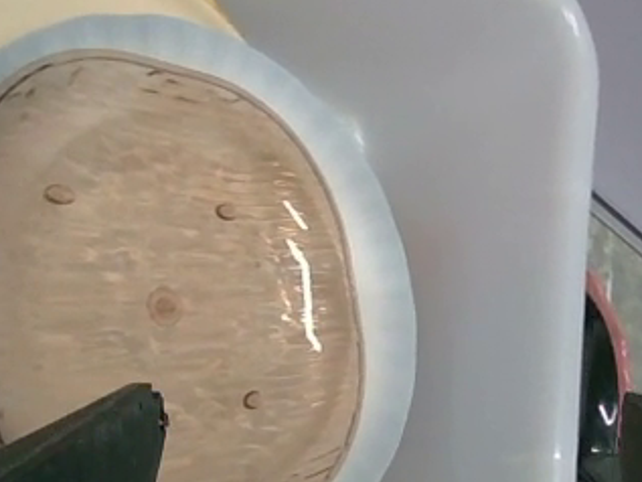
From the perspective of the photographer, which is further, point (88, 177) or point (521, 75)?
point (521, 75)

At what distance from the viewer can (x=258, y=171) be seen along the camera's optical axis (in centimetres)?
28.8

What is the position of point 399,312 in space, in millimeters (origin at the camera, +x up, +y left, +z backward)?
(-28, -31, -308)

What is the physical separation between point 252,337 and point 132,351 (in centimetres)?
4.4

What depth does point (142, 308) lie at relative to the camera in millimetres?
253

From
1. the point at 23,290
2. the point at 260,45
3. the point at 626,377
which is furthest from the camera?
the point at 626,377

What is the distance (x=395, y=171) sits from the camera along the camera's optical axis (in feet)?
1.31

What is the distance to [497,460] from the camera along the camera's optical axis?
28.3 centimetres

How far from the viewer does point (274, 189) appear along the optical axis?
0.29 m

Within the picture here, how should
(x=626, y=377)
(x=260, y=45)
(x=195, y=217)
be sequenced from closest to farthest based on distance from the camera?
1. (x=195, y=217)
2. (x=260, y=45)
3. (x=626, y=377)

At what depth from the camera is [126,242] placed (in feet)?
0.83

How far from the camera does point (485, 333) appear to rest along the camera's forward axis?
31.1 cm

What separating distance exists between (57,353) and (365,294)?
11.6cm

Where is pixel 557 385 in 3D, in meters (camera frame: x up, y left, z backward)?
(-0.053, -0.088, -0.282)

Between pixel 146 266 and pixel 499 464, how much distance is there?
142 mm

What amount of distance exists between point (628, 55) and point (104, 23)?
298mm

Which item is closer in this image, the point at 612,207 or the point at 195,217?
the point at 195,217

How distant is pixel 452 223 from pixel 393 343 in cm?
7.4

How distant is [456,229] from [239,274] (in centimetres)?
11.2

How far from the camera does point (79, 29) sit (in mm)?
245

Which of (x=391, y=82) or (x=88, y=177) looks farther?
(x=391, y=82)

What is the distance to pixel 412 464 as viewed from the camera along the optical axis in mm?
314

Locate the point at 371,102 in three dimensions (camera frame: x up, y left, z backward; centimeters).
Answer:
(6.9, -2.6, -40.4)
